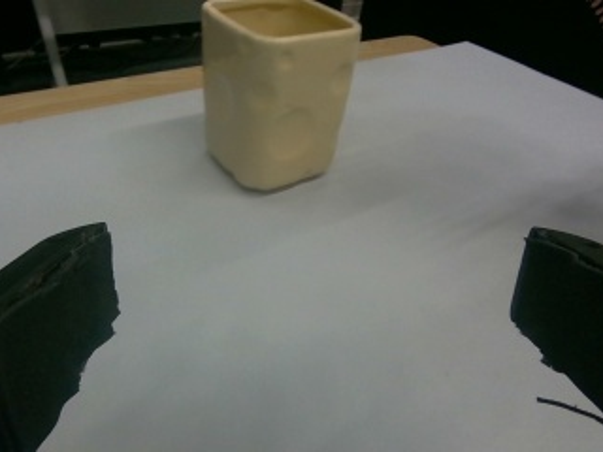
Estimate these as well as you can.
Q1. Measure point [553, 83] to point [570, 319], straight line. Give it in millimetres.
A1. About 571 millimetres.

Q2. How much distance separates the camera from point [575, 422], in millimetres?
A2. I'd estimate 204 millimetres.

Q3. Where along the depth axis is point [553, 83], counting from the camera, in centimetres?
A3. Maybe 54.2 centimetres.

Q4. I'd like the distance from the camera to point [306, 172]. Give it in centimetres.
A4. I'd say 30.1 centimetres.

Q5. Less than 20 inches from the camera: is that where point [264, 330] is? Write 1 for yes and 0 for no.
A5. 1

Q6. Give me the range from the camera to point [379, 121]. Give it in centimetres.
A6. The depth is 40.2 centimetres.

